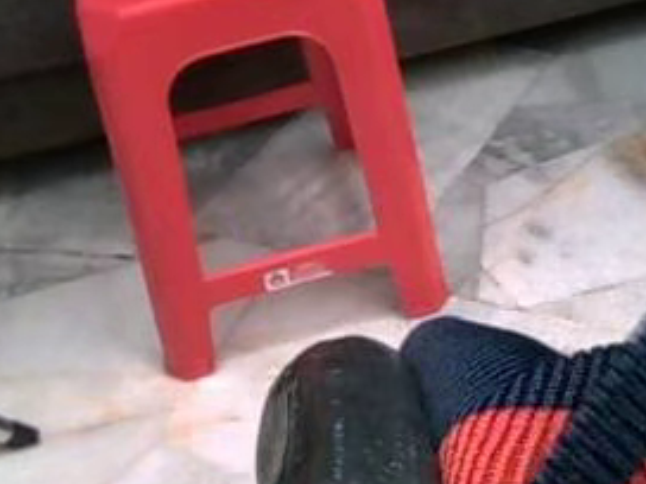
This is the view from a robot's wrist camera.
pixel [504, 193] distance from viewpoint: 1214 mm
depth at pixel [343, 473]: 64 mm
distance camera to pixel [110, 13]: 858 mm
pixel [355, 238] camera depth: 1012 mm
